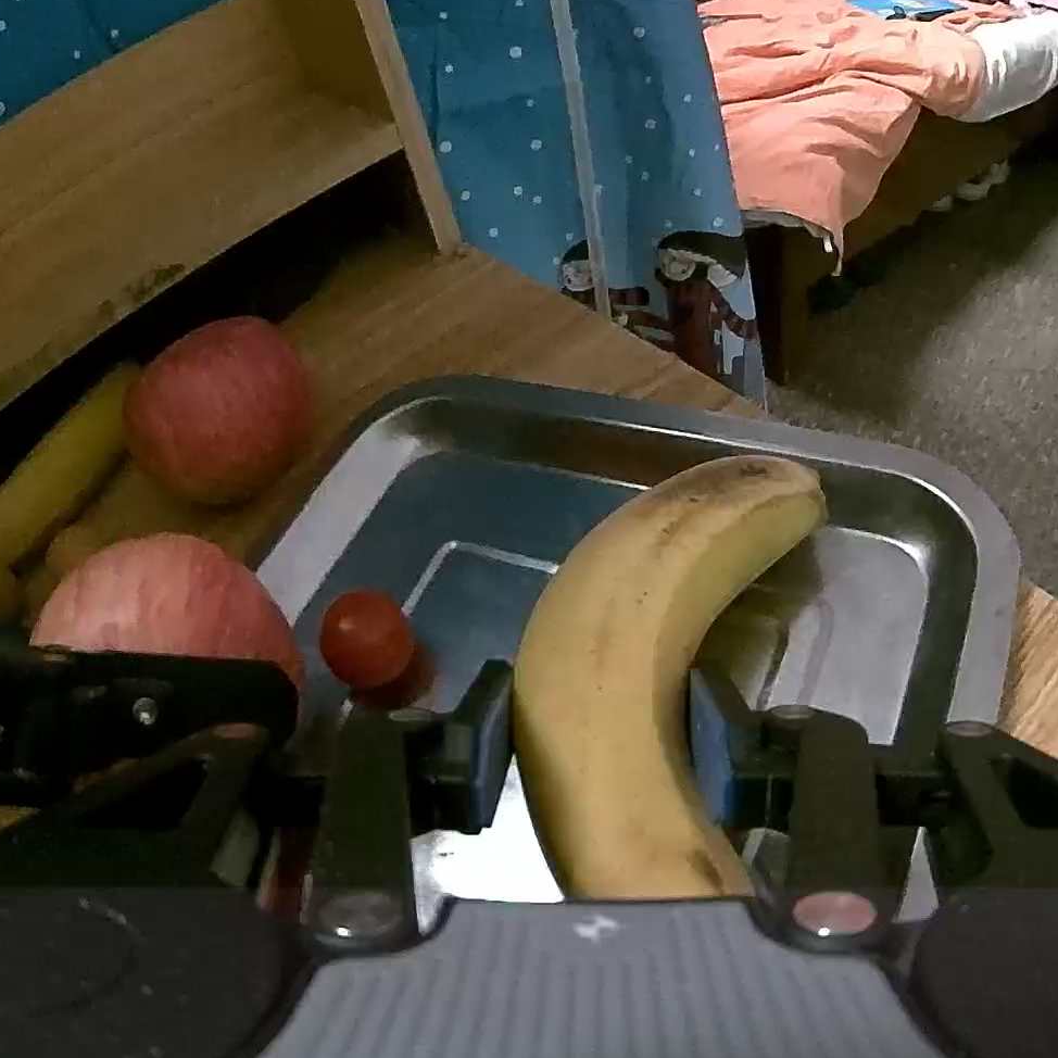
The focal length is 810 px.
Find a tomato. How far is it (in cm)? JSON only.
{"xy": [366, 640], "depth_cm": 18.9}
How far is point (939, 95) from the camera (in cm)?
109.1
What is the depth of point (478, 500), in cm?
23.6
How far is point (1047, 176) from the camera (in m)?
1.572
